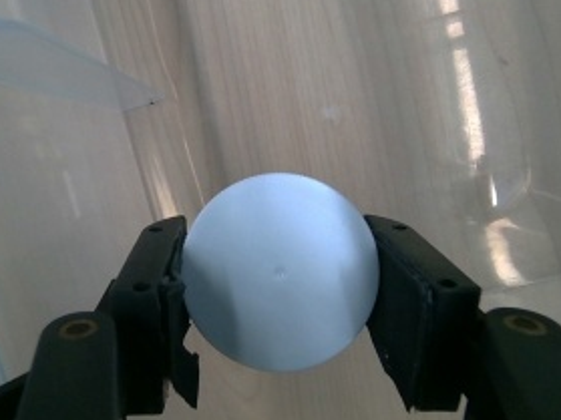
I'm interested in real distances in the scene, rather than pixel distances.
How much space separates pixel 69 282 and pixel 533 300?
0.167 m

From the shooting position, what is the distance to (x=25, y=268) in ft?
0.506

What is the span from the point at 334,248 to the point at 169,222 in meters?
0.042

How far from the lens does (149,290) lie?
0.231 feet

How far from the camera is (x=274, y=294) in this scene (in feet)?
0.283

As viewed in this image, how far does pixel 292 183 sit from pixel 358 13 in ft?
0.269

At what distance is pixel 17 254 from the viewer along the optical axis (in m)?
0.153

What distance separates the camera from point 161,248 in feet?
0.286

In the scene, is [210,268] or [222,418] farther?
[222,418]

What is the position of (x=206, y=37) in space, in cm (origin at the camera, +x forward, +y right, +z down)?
(14.4, -2.5, -5.7)

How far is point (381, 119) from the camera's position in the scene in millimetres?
150

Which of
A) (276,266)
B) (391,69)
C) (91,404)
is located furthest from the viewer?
(391,69)

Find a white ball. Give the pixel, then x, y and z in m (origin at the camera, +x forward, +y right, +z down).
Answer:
[278,270], at (0.087, -0.001, 0.012)

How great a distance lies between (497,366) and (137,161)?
0.124 m

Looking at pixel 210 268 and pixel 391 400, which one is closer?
pixel 210 268

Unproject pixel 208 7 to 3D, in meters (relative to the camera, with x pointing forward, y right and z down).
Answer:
(0.143, -0.024, -0.067)

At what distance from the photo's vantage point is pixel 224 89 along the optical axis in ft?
0.482

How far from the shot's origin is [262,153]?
0.493ft
